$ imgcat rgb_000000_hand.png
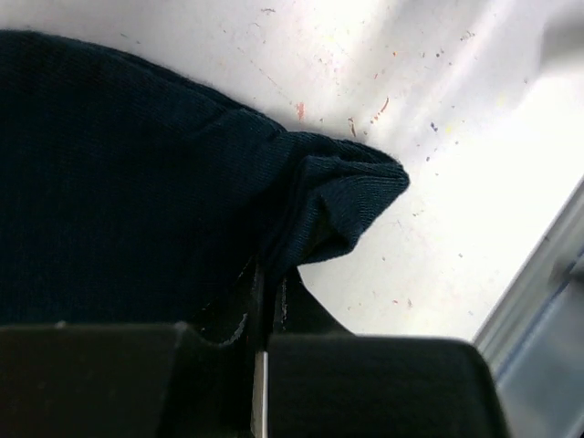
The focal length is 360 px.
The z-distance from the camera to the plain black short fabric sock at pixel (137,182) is 116 millimetres.
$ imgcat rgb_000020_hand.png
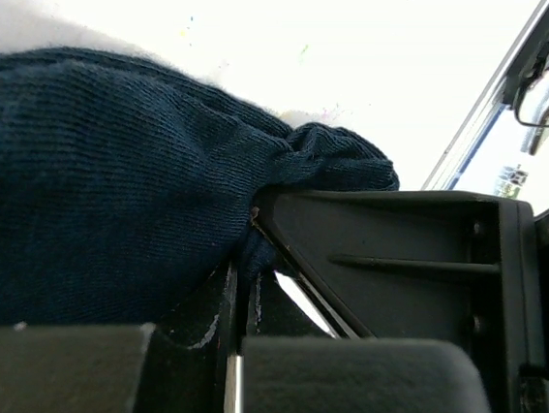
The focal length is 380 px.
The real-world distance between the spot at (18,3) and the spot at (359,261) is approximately 105 millimetres.
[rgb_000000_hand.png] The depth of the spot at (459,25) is 162 millimetres.
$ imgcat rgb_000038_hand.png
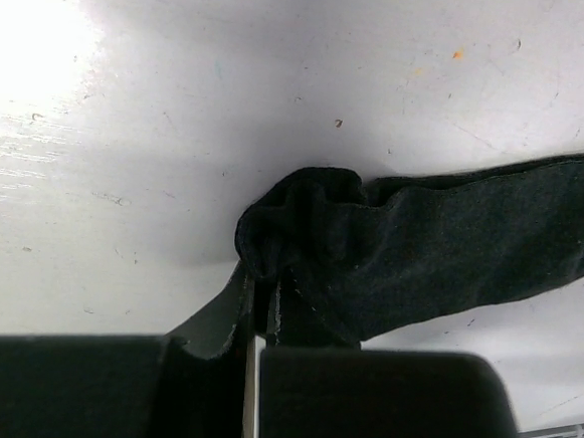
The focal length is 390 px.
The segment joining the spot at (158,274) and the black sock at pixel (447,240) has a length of 124 millimetres.
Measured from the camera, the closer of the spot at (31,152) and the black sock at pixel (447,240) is the spot at (31,152).
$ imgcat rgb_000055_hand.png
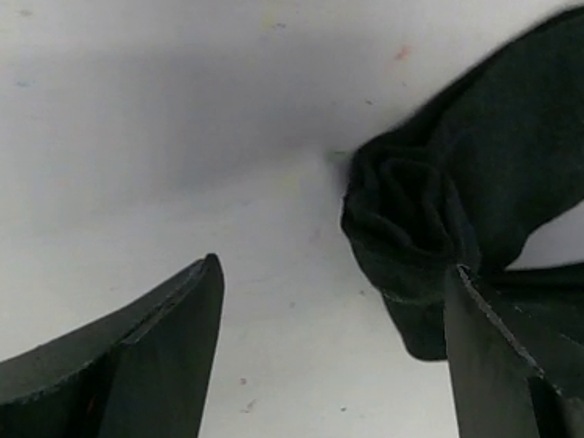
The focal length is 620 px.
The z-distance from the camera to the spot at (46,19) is 152 millimetres.
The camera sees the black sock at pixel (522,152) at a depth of 229 millimetres.
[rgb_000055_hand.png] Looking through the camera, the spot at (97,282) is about 193 millimetres away.
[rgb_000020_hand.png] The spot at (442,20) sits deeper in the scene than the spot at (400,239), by 74 millimetres.
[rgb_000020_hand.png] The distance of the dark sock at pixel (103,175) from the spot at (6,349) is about 57 millimetres.
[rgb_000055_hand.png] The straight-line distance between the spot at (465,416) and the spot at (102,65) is 120 millimetres.
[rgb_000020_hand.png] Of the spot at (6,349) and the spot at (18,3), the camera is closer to the spot at (6,349).
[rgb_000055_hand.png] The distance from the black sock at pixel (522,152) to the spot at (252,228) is 106 millimetres.
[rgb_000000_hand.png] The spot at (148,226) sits 123 millimetres from the camera.
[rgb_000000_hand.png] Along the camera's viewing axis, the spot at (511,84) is 197 millimetres out.
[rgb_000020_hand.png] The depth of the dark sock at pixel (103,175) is 83 millimetres.
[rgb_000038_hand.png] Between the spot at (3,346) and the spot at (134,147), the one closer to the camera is the spot at (3,346).
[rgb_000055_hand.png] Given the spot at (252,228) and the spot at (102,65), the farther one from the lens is the spot at (252,228).
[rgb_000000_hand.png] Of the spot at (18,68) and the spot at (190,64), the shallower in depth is the spot at (18,68).
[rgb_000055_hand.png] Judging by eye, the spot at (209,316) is 145 millimetres from the camera.
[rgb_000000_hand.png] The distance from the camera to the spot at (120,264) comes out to 123 millimetres.
